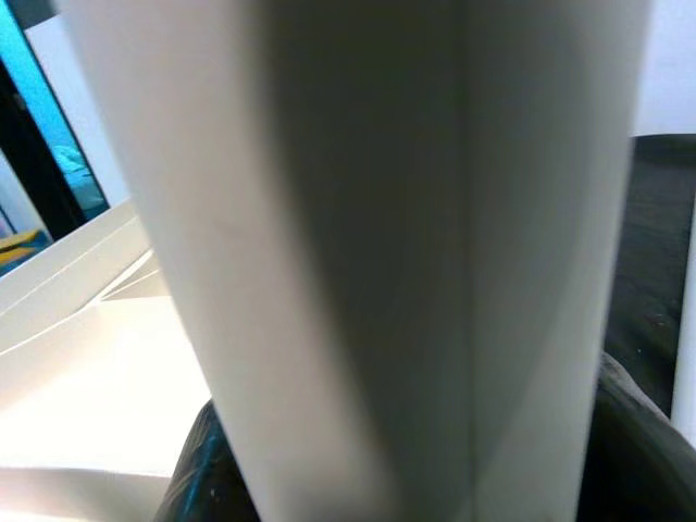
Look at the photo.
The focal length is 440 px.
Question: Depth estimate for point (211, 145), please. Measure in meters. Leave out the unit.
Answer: 0.047

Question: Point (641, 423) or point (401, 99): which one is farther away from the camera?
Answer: point (641, 423)

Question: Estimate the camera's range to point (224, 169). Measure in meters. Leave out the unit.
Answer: 0.047

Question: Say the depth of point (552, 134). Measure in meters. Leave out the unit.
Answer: 0.059

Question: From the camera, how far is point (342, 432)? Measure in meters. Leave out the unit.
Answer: 0.056

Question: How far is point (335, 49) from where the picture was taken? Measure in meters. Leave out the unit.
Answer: 0.041

